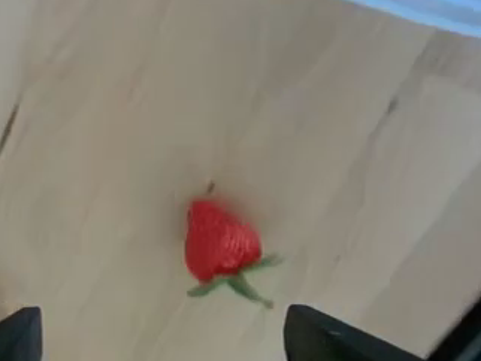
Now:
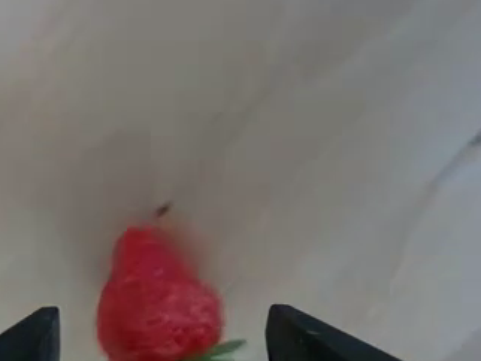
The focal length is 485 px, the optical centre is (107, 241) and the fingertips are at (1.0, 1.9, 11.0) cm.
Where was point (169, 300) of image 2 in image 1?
[225, 237]
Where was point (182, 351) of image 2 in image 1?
[239, 262]
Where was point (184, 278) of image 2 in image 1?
[231, 220]
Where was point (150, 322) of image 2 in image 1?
[216, 250]
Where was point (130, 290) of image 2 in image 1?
[200, 233]
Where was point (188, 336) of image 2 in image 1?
[241, 254]
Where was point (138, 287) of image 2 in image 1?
[205, 233]
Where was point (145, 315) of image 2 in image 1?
[211, 244]
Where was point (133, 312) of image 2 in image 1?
[204, 245]
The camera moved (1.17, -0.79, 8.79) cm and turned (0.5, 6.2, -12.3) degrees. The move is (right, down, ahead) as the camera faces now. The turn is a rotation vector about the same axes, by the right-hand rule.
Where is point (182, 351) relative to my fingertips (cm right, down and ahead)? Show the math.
Same point in image 1: (239, 262)
Lens distortion: small
Without the rotation = (239, 262) rotated by (-0.5, -6.2, 12.3) degrees = (177, 287)
Parallax in y = 287 − 351 = -64 px
Pixels from centre = 287 − 241 = 46 px
Depth = (focal length × move down − pixels from centre × move ahead) / parallax = (485 × (-0.79) − 46 × 8.79) / (-64) = (-383.15 − 404.34) / (-64) = -787.49 / (-64) = 12.3 cm
Right of the camera = (x − centre x) × depth / focal length = (182 − 107) × 12.3 / 485 = 1.9 cm
Down from the camera = (y − centre y) × depth / focal length = (351 − 241) × 12.3 / 485 = 2.8 cm
Offset = (right, down, depth) − fingertips = (1.9, 2.8, 12.3) − (1.0, 1.9, 11.0) = (0.9, 0.9, 1.3) cm
Between the fingers? maybe
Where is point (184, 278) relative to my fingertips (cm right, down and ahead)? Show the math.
Same point in image 1: (231, 220)
Lens distortion: small
Without the rotation = (231, 220) rotated by (-0.5, -6.2, 12.3) degrees = (178, 245)
Parallax in y = 245 − 278 = -33 px
Pixels from centre = 245 − 241 = 4 px
Depth = (focal length × move down − pixels from centre × move ahead) / parallax = (485 × (-0.79) − 4 × 8.79) / (-33) = (-383.15 − 35.16) / (-33) = -418.31 / (-33) = 12.7 cm
Right of the camera = (x − centre x) × depth / focal length = (184 − 107) × 12.7 / 485 = 2.0 cm
Down from the camera = (y − centre y) × depth / focal length = (278 − 241) × 12.7 / 485 = 1.0 cm
Offset = (right, down, depth) − fingertips = (2.0, 1.0, 12.7) − (1.0, 1.9, 11.0) = (1.0, -0.9, 1.7) cm
Between the fingers? no
